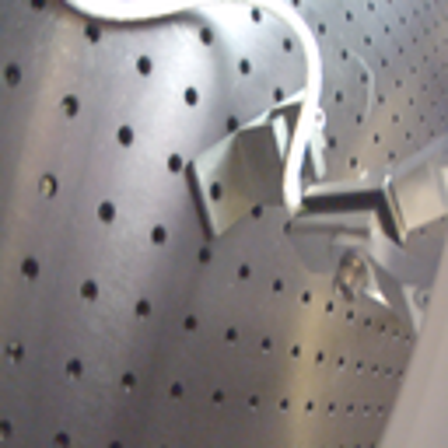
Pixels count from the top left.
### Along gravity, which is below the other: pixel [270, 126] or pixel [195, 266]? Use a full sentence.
Of pixel [270, 126] and pixel [195, 266], pixel [195, 266] is lower.

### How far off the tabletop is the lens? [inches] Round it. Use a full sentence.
The lens's height over the tabletop is 6 inches.

